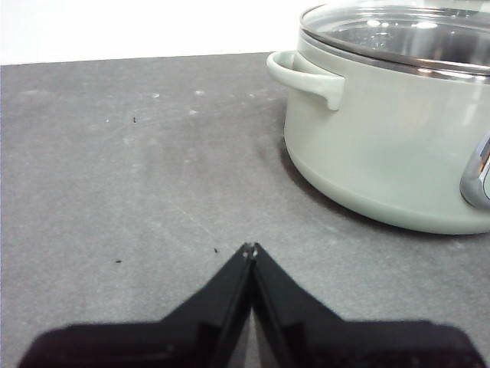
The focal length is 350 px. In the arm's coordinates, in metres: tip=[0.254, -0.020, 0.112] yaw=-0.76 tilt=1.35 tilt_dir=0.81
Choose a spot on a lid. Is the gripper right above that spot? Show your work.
Lid: at (419, 41)
Going straight down, the gripper lands: below the picture
Gap right in the picture ≈ 0.176 m
Gap up in the picture ≈ 0.291 m
Picture right, in the arm's axes = (cos(yaw), sin(yaw)) = (cos(-0.76), sin(-0.76)) = (0.725, -0.689)
Picture up, in the arm's axes = (-sin(yaw), cos(yaw)) = (0.689, 0.725)
Move = gap right × picture right + gap up × picture up = 0.176 × (0.725, -0.689) + 0.291 × (0.689, 0.725) = (0.328, 0.090) m
New position = tip + move = (0.254, -0.020) + (0.328, 0.090) = (0.582, 0.070) m
Length of the move = √(0.328² + 0.090²) = 0.340 m
Lined up (within 0.02 m)? 0.340 ≥ 0.02, so no
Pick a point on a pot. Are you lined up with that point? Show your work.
Pot: at (387, 126)
Going straight down, the gripper lands: below the picture
Gap right in the picture ≈ 0.090 m
Gap up in the picture ≈ 0.117 m
Picture right, in the arm's axes = (cos(yaw), sin(yaw)) = (cos(-0.76), sin(-0.76)) = (0.725, -0.689)
Picture up, in the arm's axes = (-sin(yaw), cos(yaw)) = (0.689, 0.725)
Move = gap right × picture right + gap up × picture up = 0.090 × (0.725, -0.689) + 0.117 × (0.689, 0.725) = (0.146, 0.023) m
New position = tip + move = (0.254, -0.020) + (0.146, 0.023) = (0.400, 0.003) m
Length of the move = √(0.146² + 0.023²) = 0.148 m
Lined up (within 0.02 m)? 0.148 ≥ 0.02, so no
